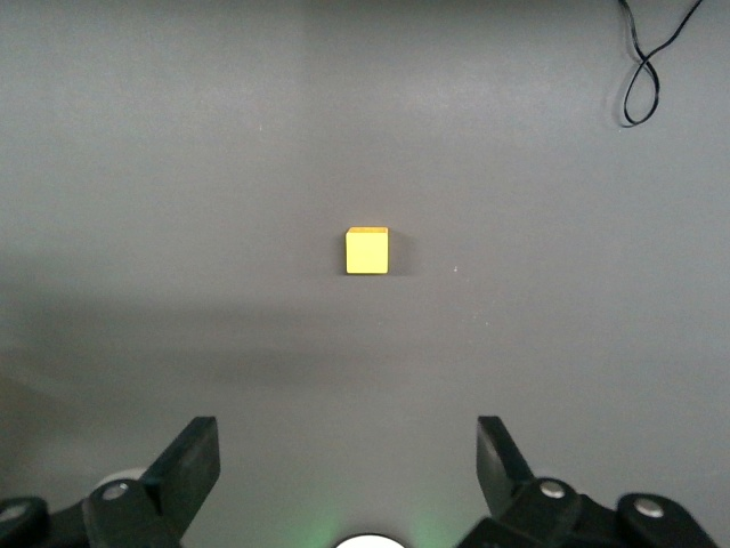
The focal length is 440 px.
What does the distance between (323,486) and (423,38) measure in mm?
637

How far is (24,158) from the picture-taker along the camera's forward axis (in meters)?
0.58

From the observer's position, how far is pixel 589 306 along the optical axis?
0.59 metres

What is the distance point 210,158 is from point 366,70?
0.23m

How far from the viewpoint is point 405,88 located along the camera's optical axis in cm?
53.4

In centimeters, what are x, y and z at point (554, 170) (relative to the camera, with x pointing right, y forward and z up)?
(23.3, 54.8, 13.1)

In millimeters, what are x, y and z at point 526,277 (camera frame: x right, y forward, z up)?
(209, 581, -3)

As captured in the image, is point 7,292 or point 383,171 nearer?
point 383,171

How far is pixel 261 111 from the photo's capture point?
0.55m

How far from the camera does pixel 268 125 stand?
1.810 ft

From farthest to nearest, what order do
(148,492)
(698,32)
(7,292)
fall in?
(7,292) → (698,32) → (148,492)

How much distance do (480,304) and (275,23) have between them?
17.12 inches

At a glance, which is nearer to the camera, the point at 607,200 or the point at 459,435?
the point at 607,200

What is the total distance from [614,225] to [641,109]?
14.1 cm

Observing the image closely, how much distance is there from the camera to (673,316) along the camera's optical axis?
584 mm

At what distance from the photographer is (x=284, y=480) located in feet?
2.20

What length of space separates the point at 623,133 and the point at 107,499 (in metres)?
0.61

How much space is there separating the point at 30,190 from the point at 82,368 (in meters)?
0.26

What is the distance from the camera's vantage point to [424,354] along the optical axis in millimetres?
613

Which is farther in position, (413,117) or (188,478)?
(413,117)

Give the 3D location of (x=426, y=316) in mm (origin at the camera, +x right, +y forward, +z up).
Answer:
(79, 600, -56)

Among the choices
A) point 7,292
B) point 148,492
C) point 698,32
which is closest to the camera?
point 148,492

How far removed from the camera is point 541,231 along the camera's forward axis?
56.6cm
